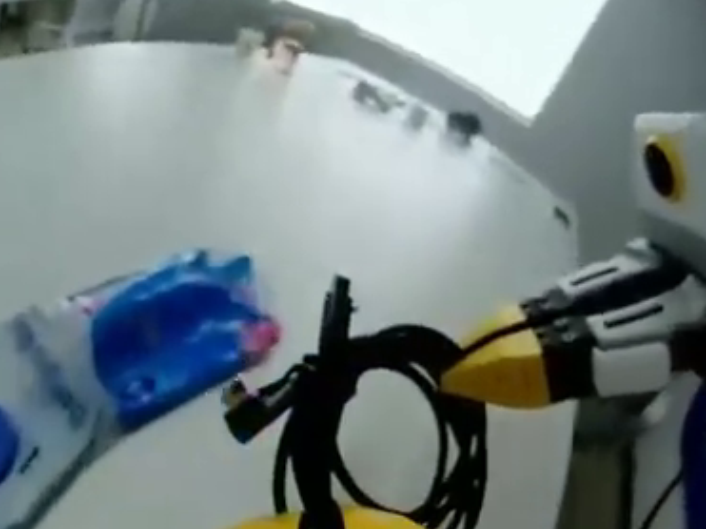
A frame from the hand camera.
At what distance from the camera does pixel 448,293 appear (m)?
0.443 m

how far behind pixel 585,413, depth-wise, is pixel 398,71 (m)?
1.097 m

How far is pixel 417,425 from where the picture was taken (m)?
0.280 m

How do pixel 356,446 and pixel 278,88 compare, which is closer to the camera?
Pixel 356,446

What's the distance from my viewpoint to pixel 82,254 (m)?
0.265 m

Now find how far pixel 82,254 is from pixel 448,293. (Unit: m)
0.363 m

